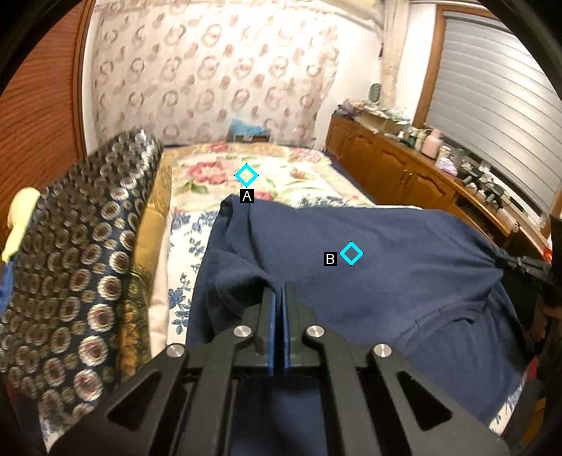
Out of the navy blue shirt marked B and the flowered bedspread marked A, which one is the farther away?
The flowered bedspread sits farther back.
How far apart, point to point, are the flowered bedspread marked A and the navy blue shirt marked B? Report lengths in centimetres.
It comes to 84.9 centimeters.
